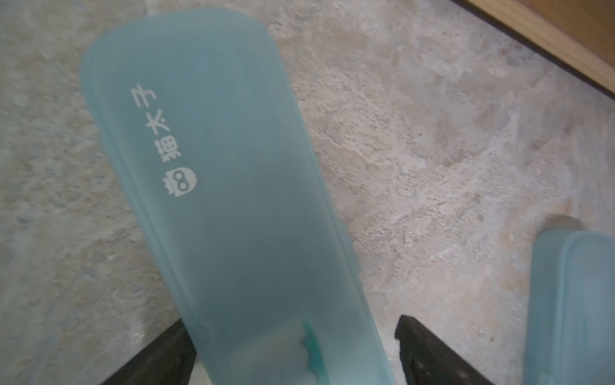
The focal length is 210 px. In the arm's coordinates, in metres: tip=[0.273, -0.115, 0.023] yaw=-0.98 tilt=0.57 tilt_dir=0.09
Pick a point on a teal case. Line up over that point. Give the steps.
Teal case: pixel (186, 89)
Where the gripper would land: (291, 307)
Error right in the picture ≈ -0.049 m
Error up in the picture ≈ 0.099 m
Picture right, in the arm's axes = (cos(yaw), sin(yaw)) = (cos(-0.98), sin(-0.98)) = (0.557, -0.830)
Picture up, in the arm's axes = (-sin(yaw), cos(yaw)) = (0.830, 0.557)
Move = error right × picture right + error up × picture up = -0.049 × (0.557, -0.830) + 0.099 × (0.830, 0.557) = (0.055, 0.096) m
Target = tip + move = (0.273, -0.115) + (0.055, 0.096) = (0.328, -0.019) m
Distance to move = √(0.055² + 0.096²) = 0.111 m
Lined up before moving (within 0.02 m)? 0.111 ≥ 0.02, so no
